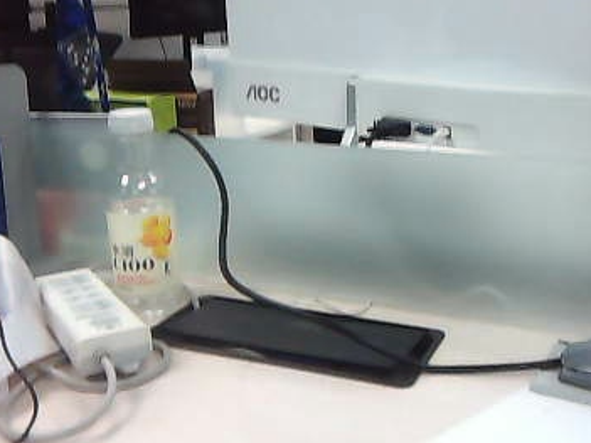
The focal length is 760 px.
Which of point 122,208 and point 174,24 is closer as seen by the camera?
point 122,208

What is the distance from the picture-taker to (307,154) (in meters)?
0.771

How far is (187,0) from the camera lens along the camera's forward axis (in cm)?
500.4

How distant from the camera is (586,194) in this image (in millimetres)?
654

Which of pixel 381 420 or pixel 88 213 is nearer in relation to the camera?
pixel 381 420

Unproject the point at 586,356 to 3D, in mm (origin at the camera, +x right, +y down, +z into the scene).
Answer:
(229, 106, 593)

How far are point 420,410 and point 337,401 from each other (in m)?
0.064

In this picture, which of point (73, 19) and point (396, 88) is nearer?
point (396, 88)

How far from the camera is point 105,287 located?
75.2 cm

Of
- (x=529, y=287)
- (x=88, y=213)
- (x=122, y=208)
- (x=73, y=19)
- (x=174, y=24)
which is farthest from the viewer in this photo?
(x=174, y=24)

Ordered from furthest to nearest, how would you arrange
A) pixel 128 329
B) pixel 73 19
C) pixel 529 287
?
pixel 73 19 → pixel 529 287 → pixel 128 329

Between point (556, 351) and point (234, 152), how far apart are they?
0.372m

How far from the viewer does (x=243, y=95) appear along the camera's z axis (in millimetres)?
1057

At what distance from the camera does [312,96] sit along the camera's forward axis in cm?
97.1

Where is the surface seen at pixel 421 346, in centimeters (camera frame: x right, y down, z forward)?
(11.2, 11.1, 68.2)

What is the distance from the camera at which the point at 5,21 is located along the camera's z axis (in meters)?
4.437

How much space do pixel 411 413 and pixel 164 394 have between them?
197mm

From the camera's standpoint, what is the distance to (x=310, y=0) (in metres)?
0.935

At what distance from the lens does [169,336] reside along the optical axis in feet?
2.391

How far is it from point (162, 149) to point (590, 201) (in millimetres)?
441

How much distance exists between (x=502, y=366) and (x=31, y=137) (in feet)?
1.934

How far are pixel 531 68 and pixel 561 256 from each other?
216 millimetres

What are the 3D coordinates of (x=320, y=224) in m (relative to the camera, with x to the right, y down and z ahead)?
(0.026, 0.003, 0.791)
